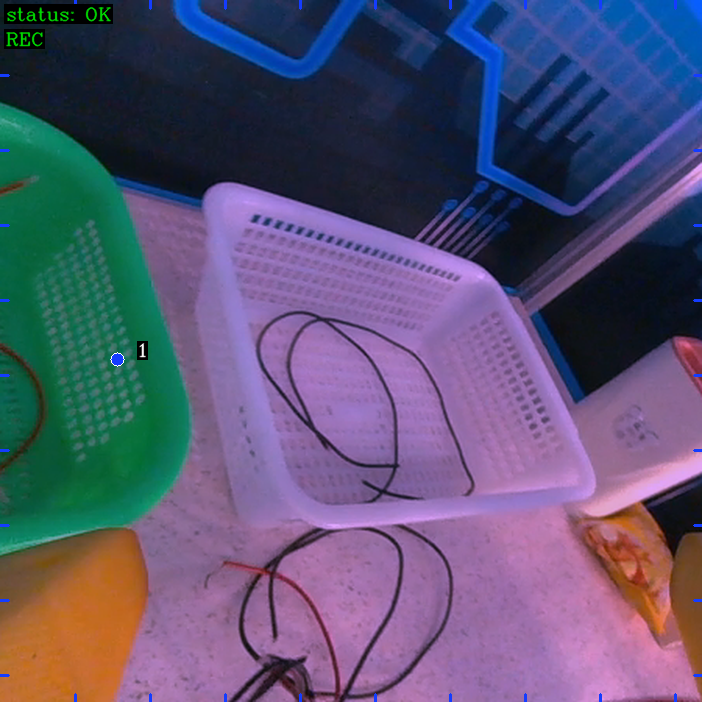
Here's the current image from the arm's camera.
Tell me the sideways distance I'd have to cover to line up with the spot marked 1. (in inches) Probably 6.4 in to the left.
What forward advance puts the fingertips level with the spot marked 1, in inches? Roughly 8.9 in.
